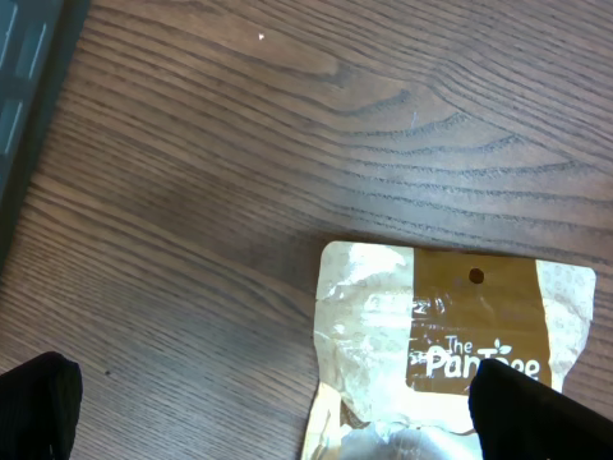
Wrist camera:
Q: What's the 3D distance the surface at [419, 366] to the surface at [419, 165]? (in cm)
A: approximately 10.4 cm
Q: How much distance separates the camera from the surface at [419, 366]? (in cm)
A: approximately 19.6 cm
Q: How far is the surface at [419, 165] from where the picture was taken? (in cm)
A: approximately 23.0 cm
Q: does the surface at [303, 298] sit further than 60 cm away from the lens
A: no
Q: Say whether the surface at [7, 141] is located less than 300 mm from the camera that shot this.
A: yes
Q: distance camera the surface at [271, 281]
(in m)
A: approximately 0.237 m
